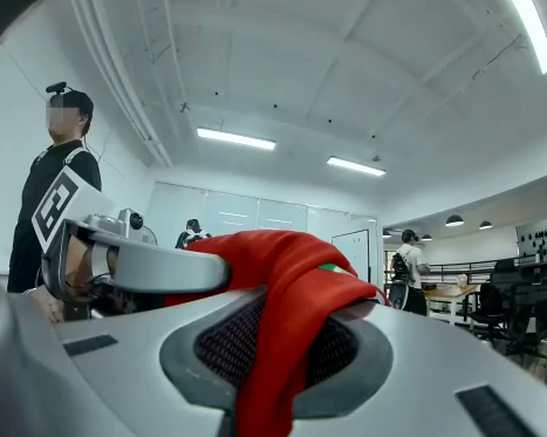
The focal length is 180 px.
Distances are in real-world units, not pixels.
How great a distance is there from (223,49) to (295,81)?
4.097 feet

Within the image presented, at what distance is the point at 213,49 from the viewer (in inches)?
73.97

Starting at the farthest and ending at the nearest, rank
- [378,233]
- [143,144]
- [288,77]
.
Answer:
[378,233]
[143,144]
[288,77]

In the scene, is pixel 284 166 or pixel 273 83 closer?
pixel 273 83

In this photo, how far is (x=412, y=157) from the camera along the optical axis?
3.546 m

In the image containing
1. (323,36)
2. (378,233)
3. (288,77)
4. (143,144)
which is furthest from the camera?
(378,233)

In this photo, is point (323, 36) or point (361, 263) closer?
point (323, 36)

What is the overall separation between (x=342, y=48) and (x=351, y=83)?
2.096ft

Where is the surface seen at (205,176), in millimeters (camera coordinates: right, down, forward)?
(-1505, -910, 3680)

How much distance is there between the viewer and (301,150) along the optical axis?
3887mm

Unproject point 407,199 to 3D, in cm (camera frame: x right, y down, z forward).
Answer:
(331.2, -39.8, 373.3)

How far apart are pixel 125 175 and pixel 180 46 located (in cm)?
239.8

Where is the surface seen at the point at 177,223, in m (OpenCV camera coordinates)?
(-1.959, 0.124, 3.379)

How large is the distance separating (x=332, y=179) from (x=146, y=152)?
4.471 meters

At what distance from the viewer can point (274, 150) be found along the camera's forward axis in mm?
4000

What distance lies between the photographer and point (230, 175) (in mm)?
3804

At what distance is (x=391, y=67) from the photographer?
1768 mm

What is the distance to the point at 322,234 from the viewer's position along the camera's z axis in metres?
4.054

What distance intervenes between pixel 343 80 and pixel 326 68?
36.5 centimetres

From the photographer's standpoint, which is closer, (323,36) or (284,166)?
(323,36)

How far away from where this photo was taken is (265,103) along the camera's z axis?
2.867 m

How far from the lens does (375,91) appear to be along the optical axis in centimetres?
227.8

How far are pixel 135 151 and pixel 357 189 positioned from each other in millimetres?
5341
